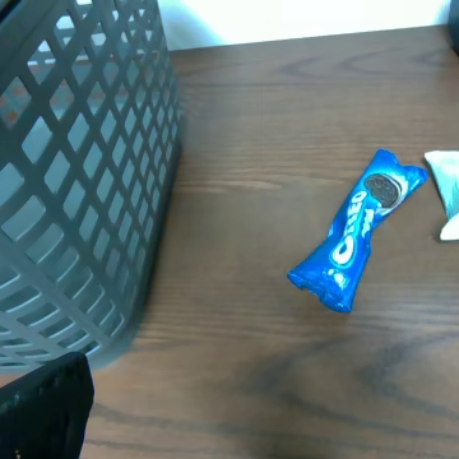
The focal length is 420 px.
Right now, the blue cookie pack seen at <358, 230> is 11.7 in from the gripper tips.
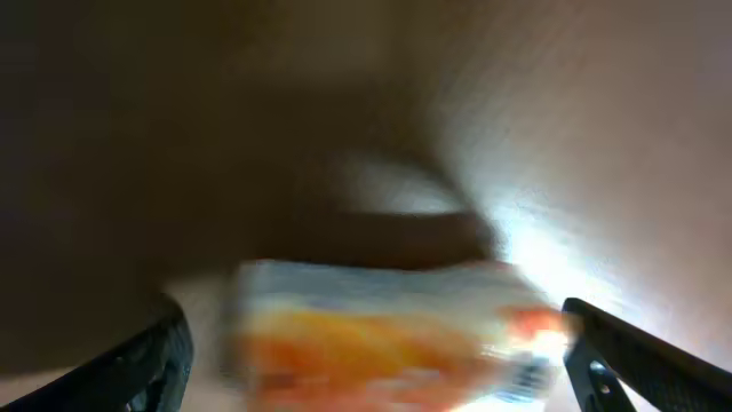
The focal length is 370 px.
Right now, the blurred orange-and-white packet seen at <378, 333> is 0.6 in from the gripper tips.
